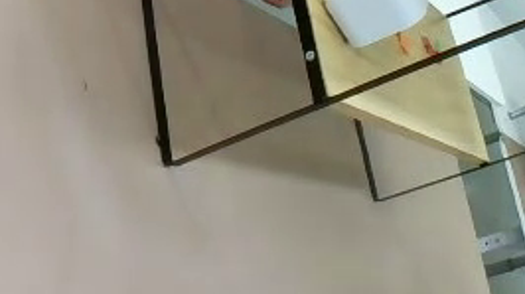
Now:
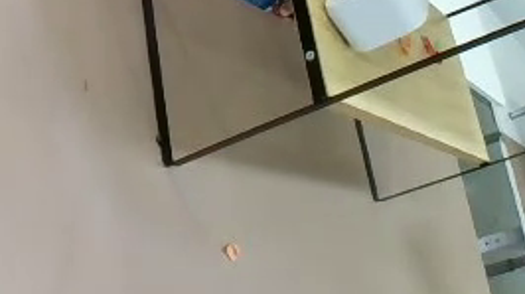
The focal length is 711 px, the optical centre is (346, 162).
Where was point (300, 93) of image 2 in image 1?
[300, 94]
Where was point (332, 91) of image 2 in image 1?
[332, 91]
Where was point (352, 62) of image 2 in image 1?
[351, 60]
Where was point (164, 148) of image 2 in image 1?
[164, 149]
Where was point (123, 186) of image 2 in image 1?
[122, 187]
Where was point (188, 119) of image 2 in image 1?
[187, 119]
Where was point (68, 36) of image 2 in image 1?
[67, 37]
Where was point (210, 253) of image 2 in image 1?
[209, 254]
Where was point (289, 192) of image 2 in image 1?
[288, 193]
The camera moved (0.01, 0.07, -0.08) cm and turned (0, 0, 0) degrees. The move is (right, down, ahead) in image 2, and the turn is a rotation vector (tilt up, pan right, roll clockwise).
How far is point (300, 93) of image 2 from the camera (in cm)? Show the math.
Match in image 1: (300, 94)
Lens distortion: small
Without the rotation = (300, 94) rotated by (0, 0, 0) degrees = (300, 94)
Disparity in y = 94 - 93 = 1 px, too small to triangulate
Estimated depth ≈ 83.2 cm
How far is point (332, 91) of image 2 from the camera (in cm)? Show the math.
Match in image 1: (332, 91)
Lens distortion: small
Without the rotation = (332, 91) rotated by (0, 0, 0) degrees = (332, 91)
Disparity in x = 332 - 332 = 0 px, too small to triangulate
Estimated depth ≈ 50.6 cm
